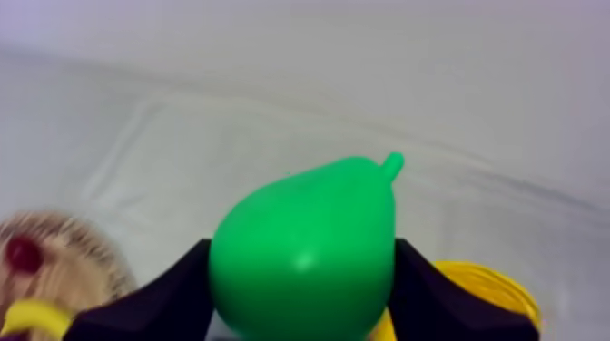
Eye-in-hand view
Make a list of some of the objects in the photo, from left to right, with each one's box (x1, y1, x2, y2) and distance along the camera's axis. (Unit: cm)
woven basket: [0, 211, 135, 315]; 32.2 cm
red toy fruit: [5, 236, 44, 275]; 28.7 cm
yellow bowl: [369, 261, 541, 341]; 32.5 cm

